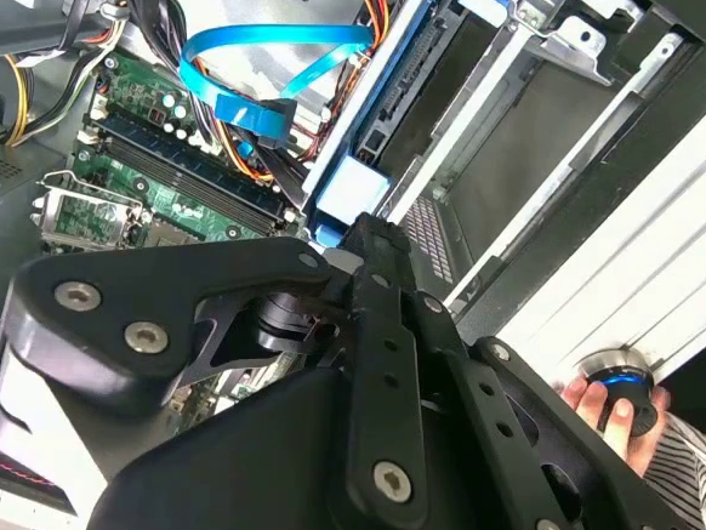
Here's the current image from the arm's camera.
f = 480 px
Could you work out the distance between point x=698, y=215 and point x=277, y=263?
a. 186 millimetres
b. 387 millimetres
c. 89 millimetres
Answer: b
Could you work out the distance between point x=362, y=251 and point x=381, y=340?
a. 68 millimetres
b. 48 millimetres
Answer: b
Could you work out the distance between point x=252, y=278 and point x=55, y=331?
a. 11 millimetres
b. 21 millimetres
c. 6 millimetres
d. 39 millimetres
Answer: d
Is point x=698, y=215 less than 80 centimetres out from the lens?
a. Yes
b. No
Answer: a
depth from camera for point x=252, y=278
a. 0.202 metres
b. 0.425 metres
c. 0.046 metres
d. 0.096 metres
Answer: d
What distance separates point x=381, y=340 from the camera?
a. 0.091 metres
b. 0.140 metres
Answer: a
